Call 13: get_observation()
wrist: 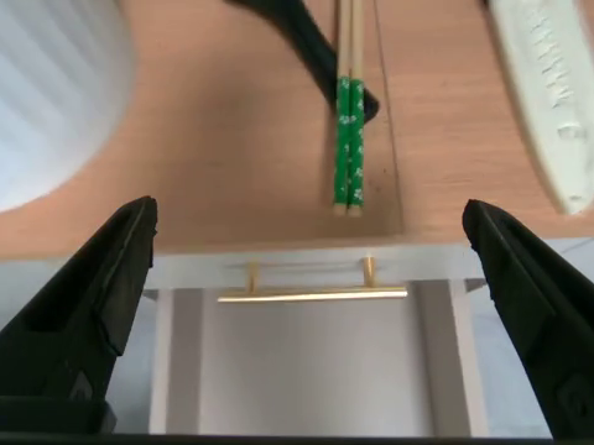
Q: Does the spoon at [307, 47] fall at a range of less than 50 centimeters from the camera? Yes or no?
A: Yes.
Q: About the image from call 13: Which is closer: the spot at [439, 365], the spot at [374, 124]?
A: The spot at [374, 124].
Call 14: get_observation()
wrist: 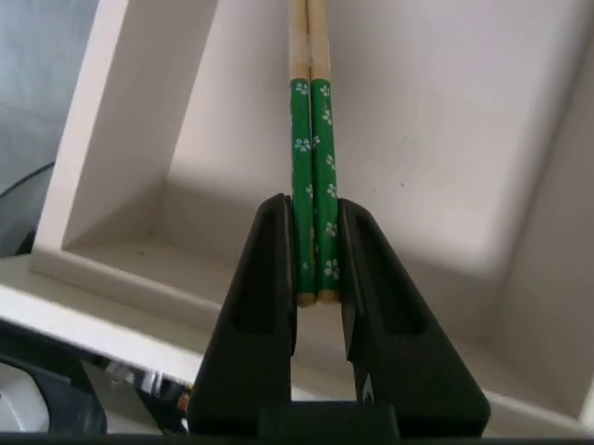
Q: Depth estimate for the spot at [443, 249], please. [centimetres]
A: 36.8 centimeters.
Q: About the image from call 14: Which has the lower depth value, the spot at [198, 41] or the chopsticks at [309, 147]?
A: The chopsticks at [309, 147].
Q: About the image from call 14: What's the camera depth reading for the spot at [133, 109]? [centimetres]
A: 28.2 centimeters.
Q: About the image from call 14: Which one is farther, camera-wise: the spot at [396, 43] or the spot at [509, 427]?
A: The spot at [396, 43].
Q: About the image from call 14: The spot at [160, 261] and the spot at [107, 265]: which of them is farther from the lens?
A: The spot at [160, 261].
